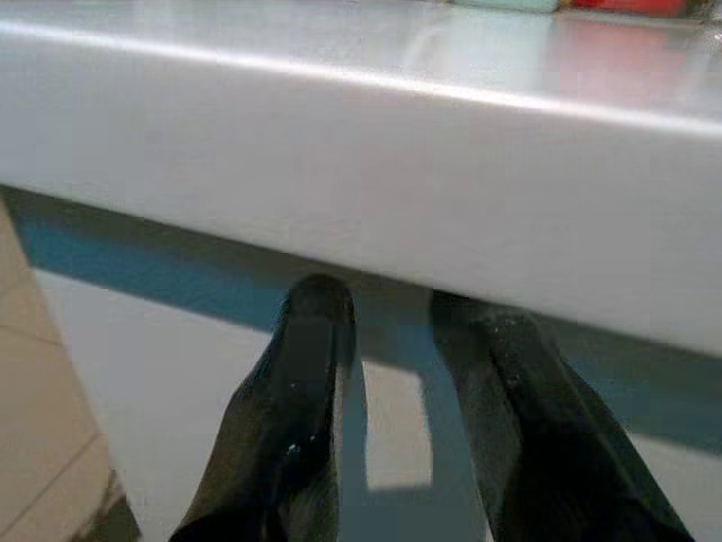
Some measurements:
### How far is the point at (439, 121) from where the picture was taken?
7 cm.

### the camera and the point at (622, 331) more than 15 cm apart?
No.

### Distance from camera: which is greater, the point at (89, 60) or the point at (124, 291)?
The point at (124, 291).

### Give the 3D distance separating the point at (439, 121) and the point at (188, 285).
9 cm.

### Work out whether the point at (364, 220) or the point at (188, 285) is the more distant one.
The point at (188, 285).

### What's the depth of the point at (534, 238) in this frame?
7 cm.

